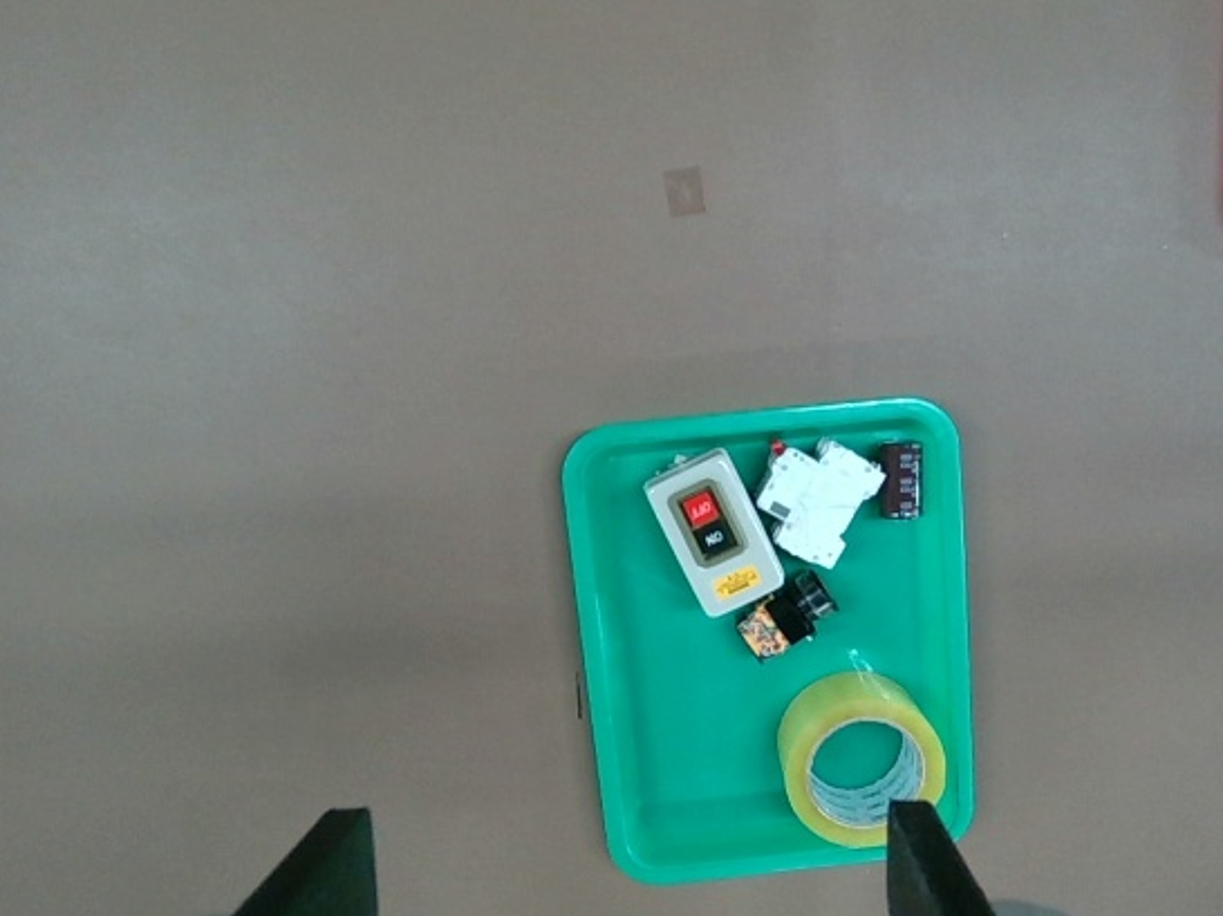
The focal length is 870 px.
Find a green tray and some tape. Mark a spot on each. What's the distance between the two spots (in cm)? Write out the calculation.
Green tray: pixel (686, 708), depth ≈ 63.4 cm
Tape: pixel (841, 814), depth ≈ 61.3 cm
Gap across the image ≈ 13.0 cm
Depth gap = 63.4 - 61.3 = 2.1 cm
Straight-line distance = sqrt(gap across the image^2 + depth gap^2) = sqrt(13.0^2 + 2.1^2) = 13.2 cm
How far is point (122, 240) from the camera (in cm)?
56.5
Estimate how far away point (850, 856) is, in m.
0.64
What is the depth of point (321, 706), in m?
0.63
